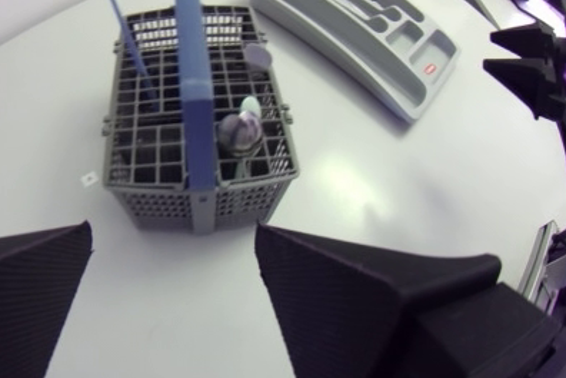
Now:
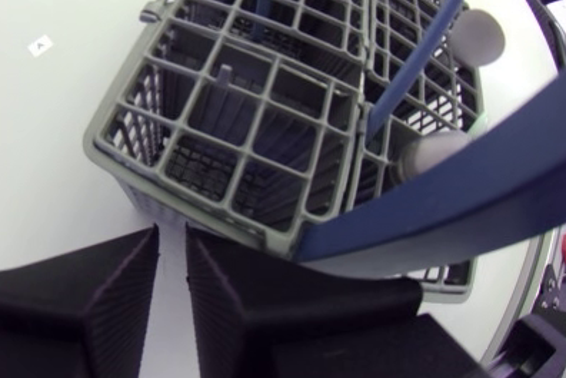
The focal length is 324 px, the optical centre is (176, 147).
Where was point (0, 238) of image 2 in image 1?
hidden
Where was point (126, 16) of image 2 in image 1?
hidden
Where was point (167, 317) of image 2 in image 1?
[145, 366]
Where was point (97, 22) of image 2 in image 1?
hidden
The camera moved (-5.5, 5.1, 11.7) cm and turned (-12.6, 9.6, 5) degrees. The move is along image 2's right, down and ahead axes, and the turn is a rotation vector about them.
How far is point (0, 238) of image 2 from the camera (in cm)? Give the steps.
Same point in image 1: hidden, so can't triangulate
Depth by eye ≈ 18.8 cm
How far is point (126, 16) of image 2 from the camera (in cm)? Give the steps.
Same point in image 1: hidden, so can't triangulate
Depth by eye ≈ 24.8 cm
